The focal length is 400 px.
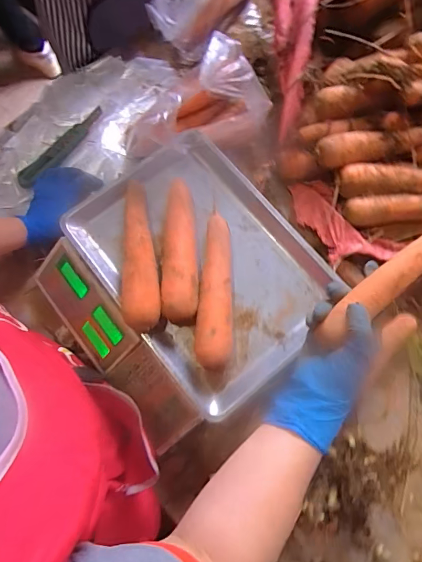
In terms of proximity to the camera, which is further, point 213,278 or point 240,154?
point 240,154

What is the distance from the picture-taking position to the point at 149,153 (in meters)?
0.56

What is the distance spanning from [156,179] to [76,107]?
10.31 inches

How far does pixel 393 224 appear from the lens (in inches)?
23.50

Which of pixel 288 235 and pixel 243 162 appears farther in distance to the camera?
pixel 243 162

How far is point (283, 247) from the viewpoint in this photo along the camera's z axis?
0.54 m

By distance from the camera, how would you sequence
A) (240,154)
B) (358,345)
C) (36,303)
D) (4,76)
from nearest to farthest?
1. (358,345)
2. (36,303)
3. (240,154)
4. (4,76)

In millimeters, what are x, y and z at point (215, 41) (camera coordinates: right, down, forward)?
(6, -354, 578)

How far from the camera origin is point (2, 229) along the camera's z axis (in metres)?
0.52

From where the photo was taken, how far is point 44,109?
690 mm

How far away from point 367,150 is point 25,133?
57.0 cm

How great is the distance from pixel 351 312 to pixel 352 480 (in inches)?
11.24

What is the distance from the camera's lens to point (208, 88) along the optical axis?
1.877 ft

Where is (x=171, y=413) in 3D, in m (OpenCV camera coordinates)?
(-0.052, 0.173, 0.519)

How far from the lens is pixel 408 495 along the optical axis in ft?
1.78

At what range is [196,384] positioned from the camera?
1.605 feet

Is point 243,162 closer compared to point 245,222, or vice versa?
point 245,222

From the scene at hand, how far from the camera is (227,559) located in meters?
0.33

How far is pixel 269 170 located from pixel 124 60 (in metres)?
0.35

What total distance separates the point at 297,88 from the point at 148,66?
0.922ft

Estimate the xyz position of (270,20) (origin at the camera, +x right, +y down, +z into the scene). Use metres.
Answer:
(0.116, -0.507, 0.762)

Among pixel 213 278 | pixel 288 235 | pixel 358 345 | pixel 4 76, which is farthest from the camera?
pixel 4 76

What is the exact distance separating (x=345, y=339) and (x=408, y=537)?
34.0 centimetres
